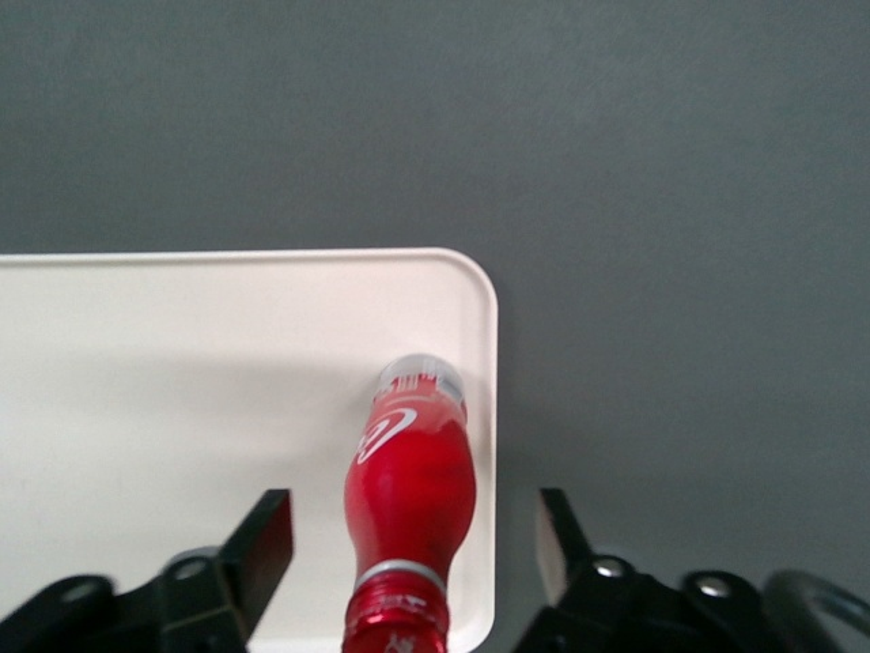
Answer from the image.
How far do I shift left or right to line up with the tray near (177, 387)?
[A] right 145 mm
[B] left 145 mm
[B] left 145 mm

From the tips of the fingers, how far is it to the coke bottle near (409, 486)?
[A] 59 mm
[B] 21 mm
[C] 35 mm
[B] 21 mm

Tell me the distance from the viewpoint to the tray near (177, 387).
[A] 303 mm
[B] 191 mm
[A] 303 mm

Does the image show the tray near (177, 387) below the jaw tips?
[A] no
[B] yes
[A] no

